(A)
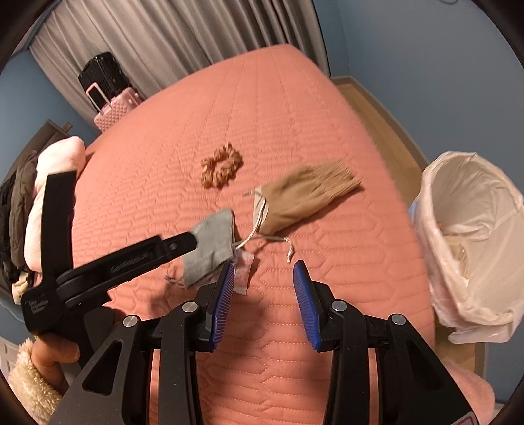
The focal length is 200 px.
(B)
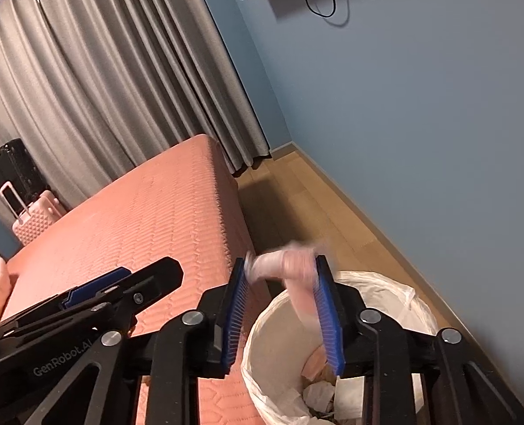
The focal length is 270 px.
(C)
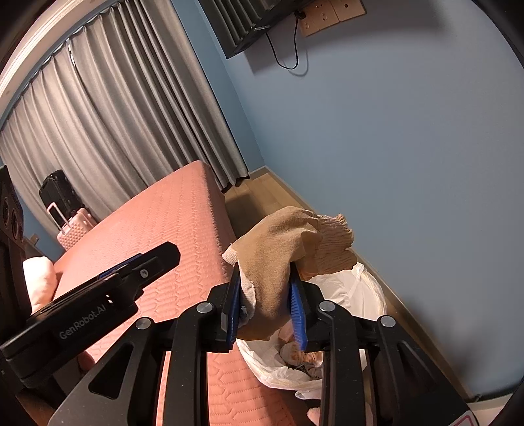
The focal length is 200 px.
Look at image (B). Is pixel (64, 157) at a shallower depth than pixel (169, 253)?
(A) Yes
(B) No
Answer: (B) No
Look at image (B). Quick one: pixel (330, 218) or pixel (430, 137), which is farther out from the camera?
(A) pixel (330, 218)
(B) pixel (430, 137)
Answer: (A) pixel (330, 218)
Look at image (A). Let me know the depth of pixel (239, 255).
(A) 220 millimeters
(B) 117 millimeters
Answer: (A) 220 millimeters
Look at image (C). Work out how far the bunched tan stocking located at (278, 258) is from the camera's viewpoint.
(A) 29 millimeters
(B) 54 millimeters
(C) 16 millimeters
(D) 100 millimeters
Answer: (D) 100 millimeters
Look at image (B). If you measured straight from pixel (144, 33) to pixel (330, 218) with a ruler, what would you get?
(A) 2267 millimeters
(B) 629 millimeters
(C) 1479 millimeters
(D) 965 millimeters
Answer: (C) 1479 millimeters
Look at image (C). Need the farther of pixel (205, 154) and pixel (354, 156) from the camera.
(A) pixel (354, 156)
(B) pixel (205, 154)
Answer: (B) pixel (205, 154)
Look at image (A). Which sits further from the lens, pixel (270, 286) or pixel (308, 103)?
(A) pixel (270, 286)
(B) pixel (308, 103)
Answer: (B) pixel (308, 103)
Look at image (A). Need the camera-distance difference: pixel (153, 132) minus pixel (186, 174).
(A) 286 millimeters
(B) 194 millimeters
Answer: (B) 194 millimeters
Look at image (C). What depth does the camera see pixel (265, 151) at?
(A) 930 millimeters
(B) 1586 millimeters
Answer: (B) 1586 millimeters
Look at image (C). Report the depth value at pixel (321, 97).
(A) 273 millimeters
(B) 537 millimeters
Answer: (B) 537 millimeters
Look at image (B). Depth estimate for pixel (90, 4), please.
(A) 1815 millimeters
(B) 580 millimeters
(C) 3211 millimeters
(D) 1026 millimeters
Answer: (D) 1026 millimeters
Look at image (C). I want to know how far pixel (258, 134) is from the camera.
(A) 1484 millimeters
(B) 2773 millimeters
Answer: (A) 1484 millimeters
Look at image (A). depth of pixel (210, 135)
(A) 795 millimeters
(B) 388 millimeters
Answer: (B) 388 millimeters
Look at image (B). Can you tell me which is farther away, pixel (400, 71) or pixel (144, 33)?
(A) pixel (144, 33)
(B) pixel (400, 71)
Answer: (A) pixel (144, 33)
